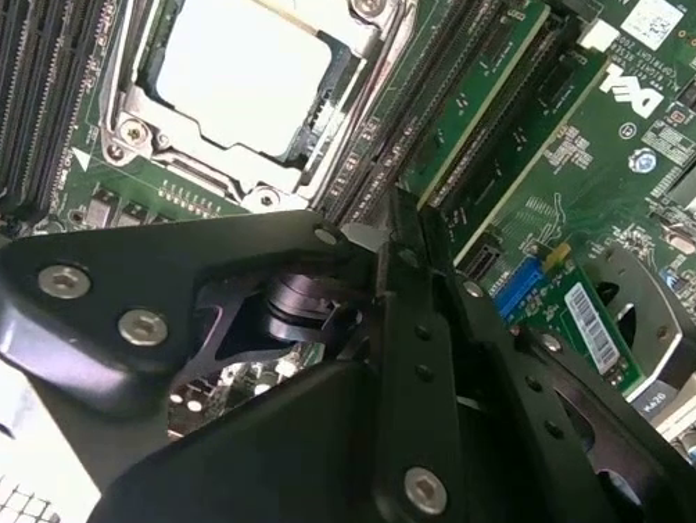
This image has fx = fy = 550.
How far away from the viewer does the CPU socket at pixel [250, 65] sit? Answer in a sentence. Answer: The z-distance from the camera to the CPU socket at pixel [250, 65] is 0.157 meters.
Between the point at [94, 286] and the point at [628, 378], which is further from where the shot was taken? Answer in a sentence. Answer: In this photo, of the point at [628, 378] and the point at [94, 286], the more distant one is the point at [628, 378].
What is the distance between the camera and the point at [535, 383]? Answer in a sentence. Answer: From where the picture was taken, the point at [535, 383] is about 0.098 meters away.
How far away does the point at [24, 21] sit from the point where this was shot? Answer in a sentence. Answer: Relative to the camera, the point at [24, 21] sits at a depth of 0.162 meters.
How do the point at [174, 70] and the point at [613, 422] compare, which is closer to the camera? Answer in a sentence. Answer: Looking at the point at [174, 70] and the point at [613, 422], what sits nearer the lens is the point at [613, 422].
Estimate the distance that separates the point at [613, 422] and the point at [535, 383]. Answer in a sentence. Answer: The real-world distance between the point at [613, 422] and the point at [535, 383] is approximately 0.020 meters.
